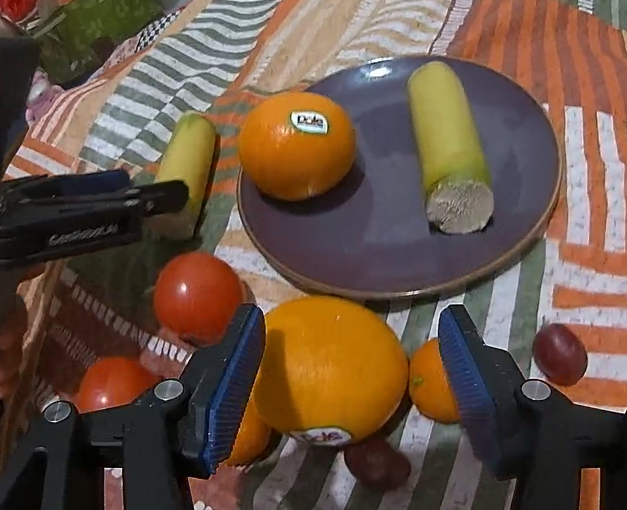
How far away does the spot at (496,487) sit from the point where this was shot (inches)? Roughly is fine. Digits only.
5
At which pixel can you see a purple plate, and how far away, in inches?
(373,243), 8 inches
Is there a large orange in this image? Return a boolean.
true
